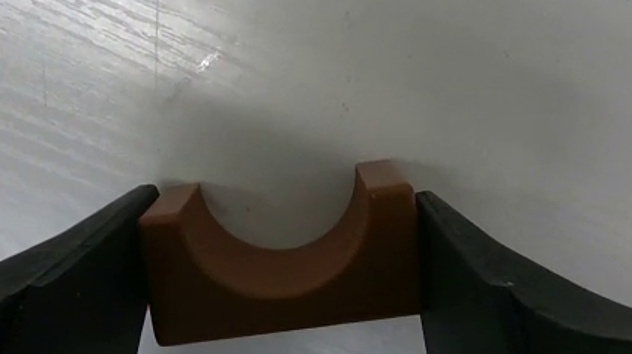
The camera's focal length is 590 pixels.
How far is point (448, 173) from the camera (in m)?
0.15
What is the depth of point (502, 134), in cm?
15.4
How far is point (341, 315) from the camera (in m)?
0.13
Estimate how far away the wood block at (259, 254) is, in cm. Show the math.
True span ≈ 5.8 cm
Edge pixels: (146, 269), (416, 235)
Span in the image = √((416 − 146)² + (269 − 235)²) = 272 px
Depth = focal length × true span / span in the image = 590 × 5.8 / 272 = 12.6 cm
